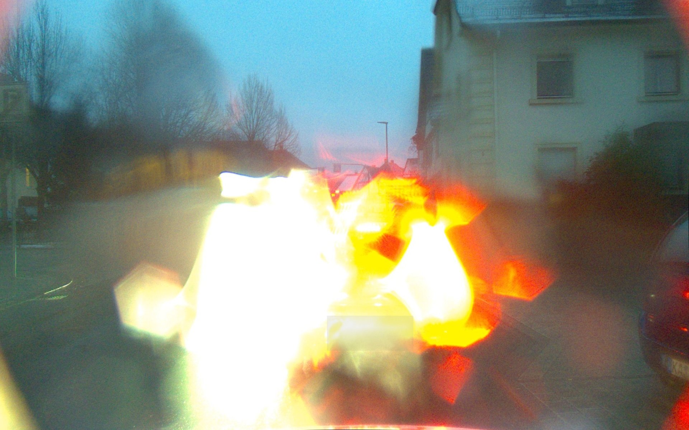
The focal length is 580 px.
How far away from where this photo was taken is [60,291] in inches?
434

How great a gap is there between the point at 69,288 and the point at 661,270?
417 inches

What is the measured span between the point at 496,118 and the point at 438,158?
10.7m

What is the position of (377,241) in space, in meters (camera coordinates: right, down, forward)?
(0.25, 0.26, 5.34)

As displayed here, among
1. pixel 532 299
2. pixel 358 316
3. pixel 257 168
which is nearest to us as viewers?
pixel 358 316

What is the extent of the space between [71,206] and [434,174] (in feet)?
67.6

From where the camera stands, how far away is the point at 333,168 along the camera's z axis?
63.8 meters

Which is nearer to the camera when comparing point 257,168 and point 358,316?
point 358,316

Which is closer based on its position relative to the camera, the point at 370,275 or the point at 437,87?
the point at 370,275

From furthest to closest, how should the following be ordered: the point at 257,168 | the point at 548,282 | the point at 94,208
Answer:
the point at 257,168
the point at 94,208
the point at 548,282

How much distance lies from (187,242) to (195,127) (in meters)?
6.65

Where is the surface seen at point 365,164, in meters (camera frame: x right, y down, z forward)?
(1.71, -4.93, 63.66)

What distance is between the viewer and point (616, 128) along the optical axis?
16926mm

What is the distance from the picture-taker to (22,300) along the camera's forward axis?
9916 millimetres

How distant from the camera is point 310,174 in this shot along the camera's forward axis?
72.8 m

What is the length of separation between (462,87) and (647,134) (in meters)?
5.84

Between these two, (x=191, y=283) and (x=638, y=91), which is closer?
(x=191, y=283)

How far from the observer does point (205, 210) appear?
42126 mm

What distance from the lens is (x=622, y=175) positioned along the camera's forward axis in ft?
48.0

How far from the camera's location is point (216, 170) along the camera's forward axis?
34.5 meters

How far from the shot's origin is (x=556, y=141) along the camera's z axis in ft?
55.8

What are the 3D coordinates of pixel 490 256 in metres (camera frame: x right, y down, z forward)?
(3.64, 1.11, 15.05)

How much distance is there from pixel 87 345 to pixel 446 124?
59.7 ft
